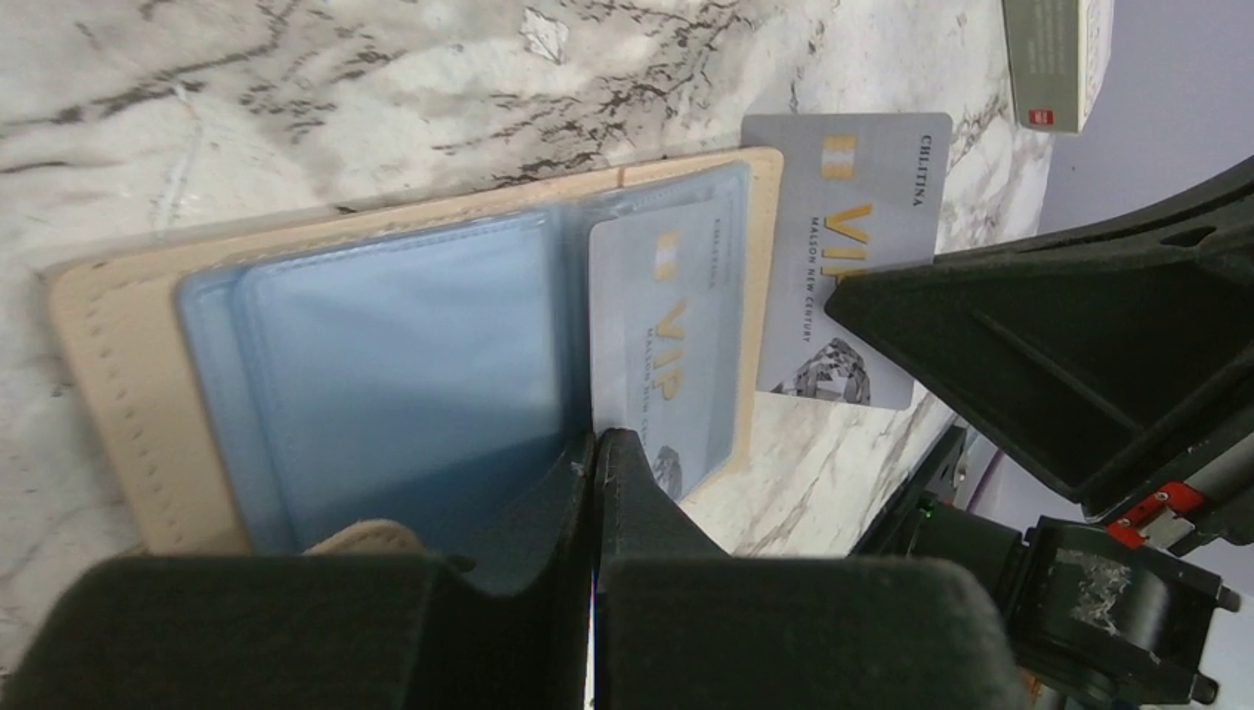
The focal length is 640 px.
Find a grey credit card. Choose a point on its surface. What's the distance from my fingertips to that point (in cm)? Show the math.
Where the fingertips would meet: at (601, 443), depth: about 14.9 cm
Grey credit card: at (864, 159), depth: about 17.1 cm
Forward = object depth - fingertip depth = 17.1 - 14.9 = 2.2 cm
Right of the fingertips: about 6.9 cm
Down from the fingertips: about -7.3 cm
Straight-line distance = sqrt(forward^2 + right^2 + down^2) = sqrt(2.2^2 + 6.9^2 + (-7.3)^2) = 10.3 cm
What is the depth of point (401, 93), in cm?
10.5
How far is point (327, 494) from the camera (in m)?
0.110
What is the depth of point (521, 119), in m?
0.124
